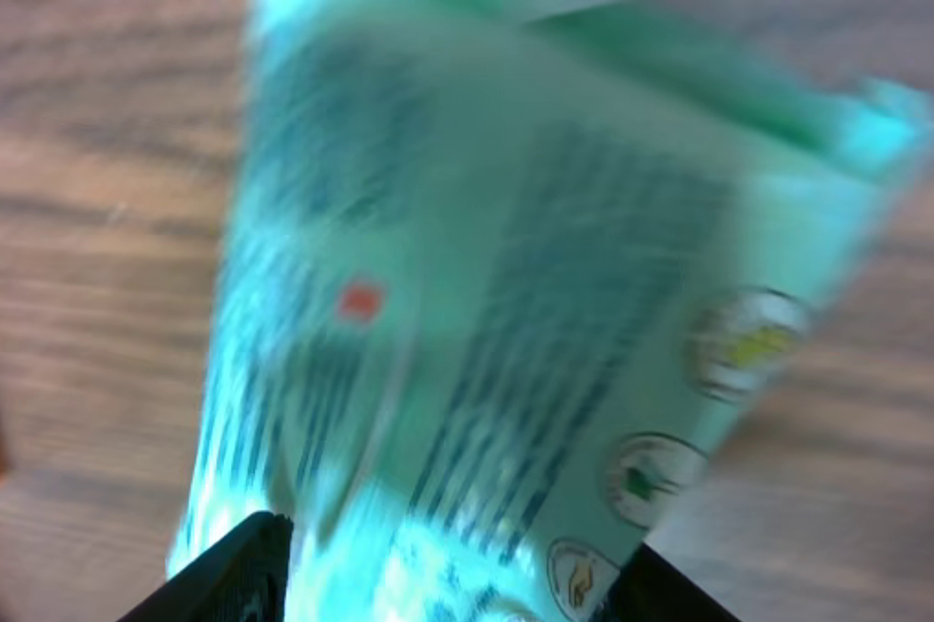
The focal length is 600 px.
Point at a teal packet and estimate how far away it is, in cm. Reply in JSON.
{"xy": [560, 208], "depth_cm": 8.8}
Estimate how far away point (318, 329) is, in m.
0.104
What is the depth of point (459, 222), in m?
0.093
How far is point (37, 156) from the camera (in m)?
0.106
